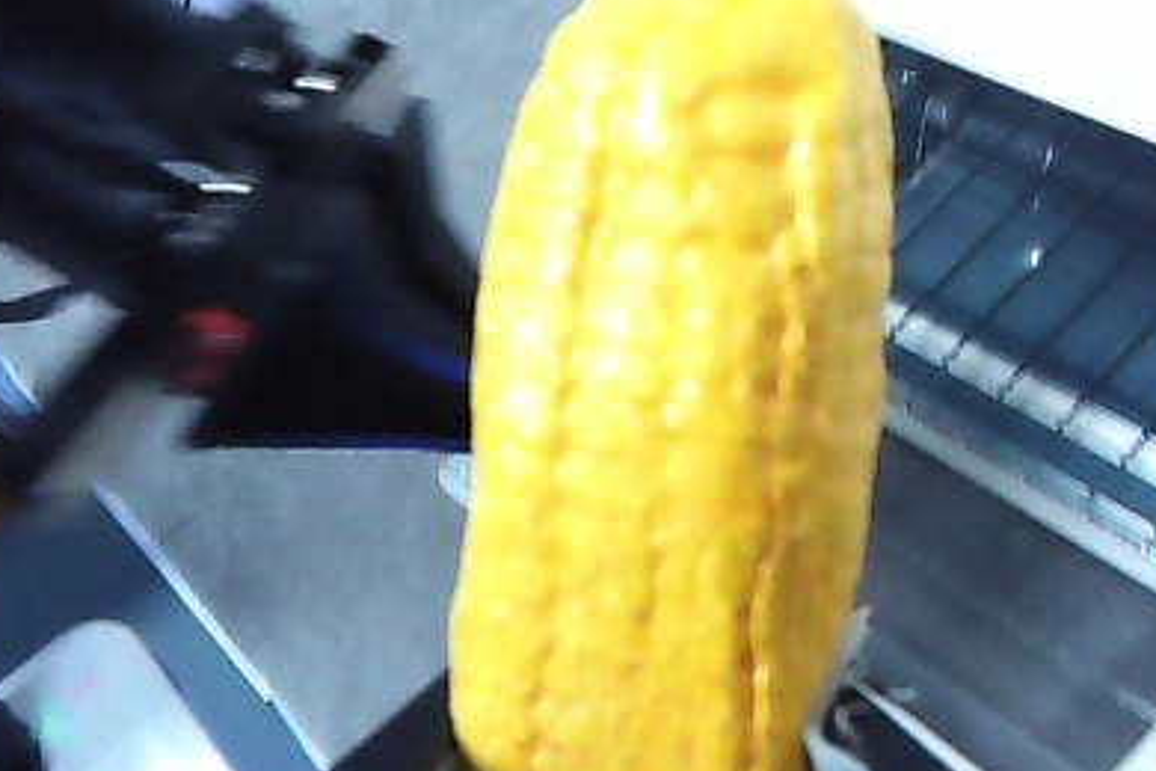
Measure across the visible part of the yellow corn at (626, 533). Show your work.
True size ≈ 3.3 cm
Edge pixels: (468, 520), (864, 553)
Apparent size = √((864 - 468)² + (553 - 520)²) = 397 px
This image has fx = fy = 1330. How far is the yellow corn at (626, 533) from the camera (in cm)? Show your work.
Distance from the camera = focal length · true size / apparent size = 1330 · 3.3 / 397 = 11.1 cm
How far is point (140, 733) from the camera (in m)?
0.54
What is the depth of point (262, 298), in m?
0.27
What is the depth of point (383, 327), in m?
0.28
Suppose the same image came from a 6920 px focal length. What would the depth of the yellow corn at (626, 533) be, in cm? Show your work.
Distance from the camera = focal length · true size / apparent size = 6920 · 3.3 / 397 = 57.5 cm
